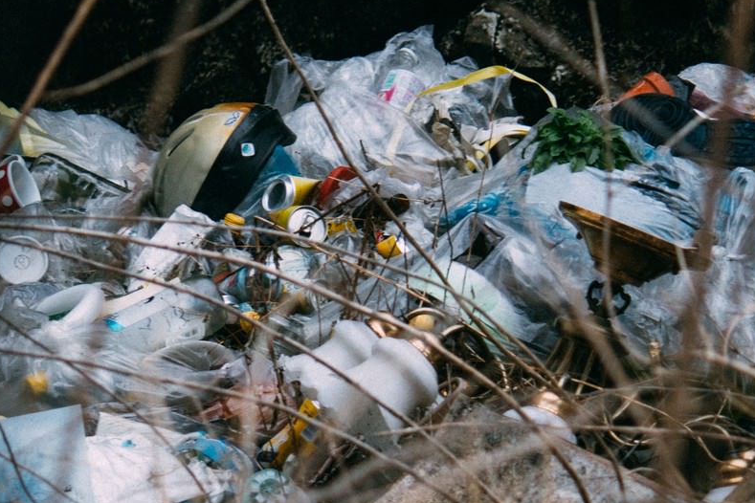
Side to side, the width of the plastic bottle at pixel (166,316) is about 0.08 m.
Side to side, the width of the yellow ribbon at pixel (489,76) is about 0.02 m.
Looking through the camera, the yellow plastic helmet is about 2.78 m away.
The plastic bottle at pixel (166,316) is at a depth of 2.39 m.
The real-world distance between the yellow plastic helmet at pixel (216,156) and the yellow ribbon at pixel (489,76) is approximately 0.55 m.
